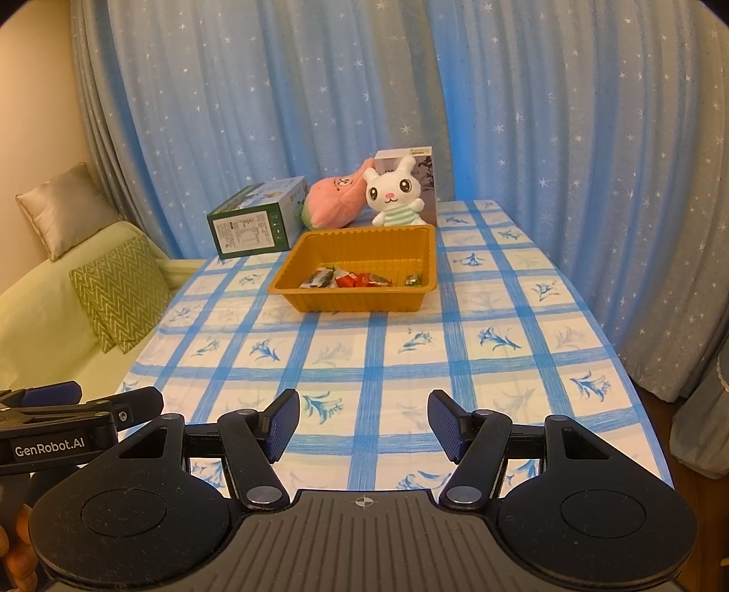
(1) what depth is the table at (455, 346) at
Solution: Around 0.482m.
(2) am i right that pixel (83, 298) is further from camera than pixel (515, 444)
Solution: Yep.
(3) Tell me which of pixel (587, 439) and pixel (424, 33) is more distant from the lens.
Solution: Pixel (424, 33).
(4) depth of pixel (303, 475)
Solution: Around 0.350m.
